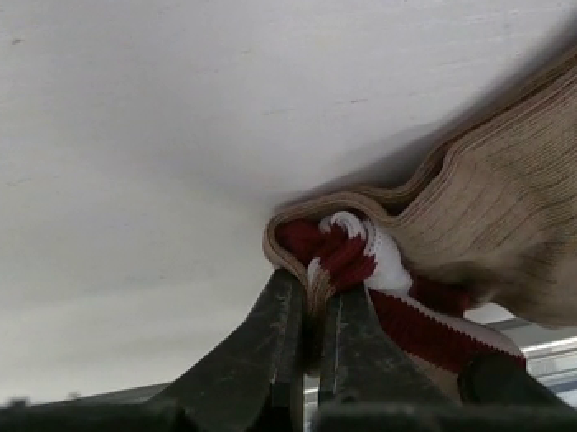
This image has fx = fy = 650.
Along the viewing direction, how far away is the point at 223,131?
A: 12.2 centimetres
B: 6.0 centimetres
A
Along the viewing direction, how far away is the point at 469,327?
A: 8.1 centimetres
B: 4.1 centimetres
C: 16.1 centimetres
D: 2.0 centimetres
C
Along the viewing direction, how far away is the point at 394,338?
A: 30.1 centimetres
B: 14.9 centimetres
B
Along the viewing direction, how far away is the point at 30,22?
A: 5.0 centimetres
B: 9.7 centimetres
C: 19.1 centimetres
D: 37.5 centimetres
B
